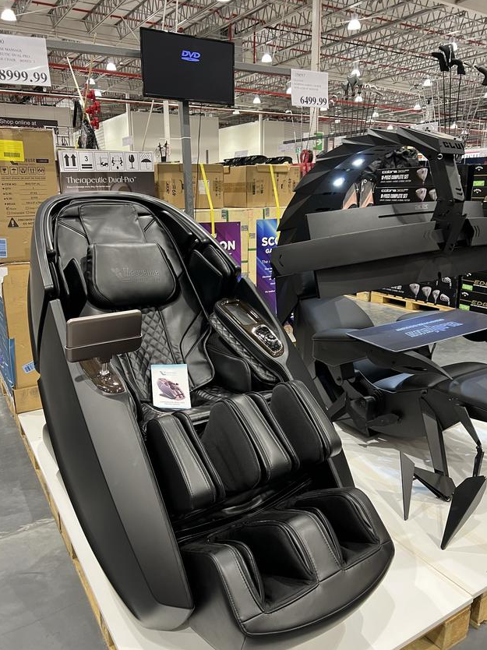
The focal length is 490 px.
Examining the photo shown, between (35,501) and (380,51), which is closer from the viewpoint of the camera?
(35,501)

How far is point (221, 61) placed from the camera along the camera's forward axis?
3160 millimetres

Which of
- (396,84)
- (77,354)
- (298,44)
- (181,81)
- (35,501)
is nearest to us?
(77,354)

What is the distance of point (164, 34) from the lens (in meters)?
2.90

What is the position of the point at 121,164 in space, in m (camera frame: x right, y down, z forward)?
(-0.88, -1.15, 3.51)

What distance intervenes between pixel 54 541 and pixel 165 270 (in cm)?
135

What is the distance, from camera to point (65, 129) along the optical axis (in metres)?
10.4

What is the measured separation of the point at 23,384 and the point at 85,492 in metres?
1.84

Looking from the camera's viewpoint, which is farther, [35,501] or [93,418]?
[35,501]

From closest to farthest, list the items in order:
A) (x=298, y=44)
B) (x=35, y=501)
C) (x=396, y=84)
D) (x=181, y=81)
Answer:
(x=35, y=501) → (x=181, y=81) → (x=298, y=44) → (x=396, y=84)

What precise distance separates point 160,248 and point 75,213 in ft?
1.46

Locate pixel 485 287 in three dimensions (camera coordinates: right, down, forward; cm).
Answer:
(268, -42, 542)

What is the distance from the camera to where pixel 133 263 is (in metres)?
2.28

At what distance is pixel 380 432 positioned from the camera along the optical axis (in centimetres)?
281

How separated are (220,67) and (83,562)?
9.55ft

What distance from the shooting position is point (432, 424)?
2.25 metres

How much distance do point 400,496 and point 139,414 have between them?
131 centimetres

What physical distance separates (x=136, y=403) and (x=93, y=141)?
268cm

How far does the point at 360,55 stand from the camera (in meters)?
13.1

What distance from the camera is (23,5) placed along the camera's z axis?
8.91 metres

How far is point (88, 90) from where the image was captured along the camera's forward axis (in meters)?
4.17

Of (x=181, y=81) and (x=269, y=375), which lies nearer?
(x=269, y=375)

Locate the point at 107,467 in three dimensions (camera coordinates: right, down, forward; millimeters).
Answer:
(-401, 421, 1456)
